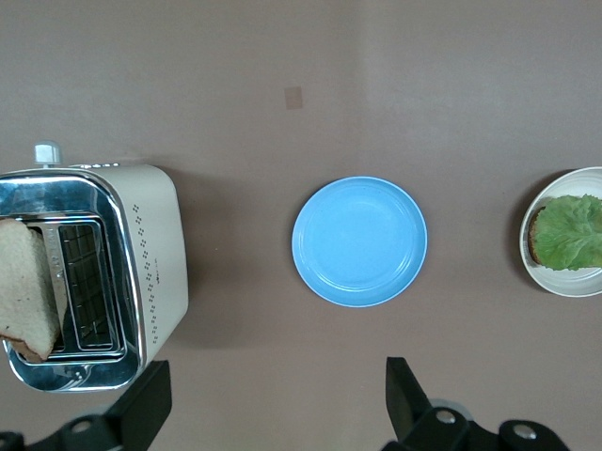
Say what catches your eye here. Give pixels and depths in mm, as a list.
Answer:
- lettuce (574, 230): 524 mm

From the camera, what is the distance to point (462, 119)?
51.9 centimetres

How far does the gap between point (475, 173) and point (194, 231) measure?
16.86 inches

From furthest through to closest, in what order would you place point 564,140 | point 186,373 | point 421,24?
point 186,373 > point 564,140 > point 421,24

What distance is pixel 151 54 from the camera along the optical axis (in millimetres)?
497

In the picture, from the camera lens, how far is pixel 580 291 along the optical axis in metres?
0.558

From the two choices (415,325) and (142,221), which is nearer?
(142,221)

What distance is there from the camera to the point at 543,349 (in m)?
0.598

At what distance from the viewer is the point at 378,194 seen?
53.1 cm

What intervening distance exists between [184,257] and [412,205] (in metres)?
0.340

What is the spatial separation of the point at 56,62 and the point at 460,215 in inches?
24.25

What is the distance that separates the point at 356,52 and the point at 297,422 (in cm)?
59.7

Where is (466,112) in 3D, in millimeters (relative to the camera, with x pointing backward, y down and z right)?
(-517, -167, 231)

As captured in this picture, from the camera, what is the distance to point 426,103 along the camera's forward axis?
1.686 ft

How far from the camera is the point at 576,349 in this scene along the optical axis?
1.964 ft

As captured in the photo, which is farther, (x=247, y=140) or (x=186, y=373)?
(x=186, y=373)

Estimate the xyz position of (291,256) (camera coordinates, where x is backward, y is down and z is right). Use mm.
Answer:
(-561, 41, -20)

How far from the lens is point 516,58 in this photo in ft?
1.646
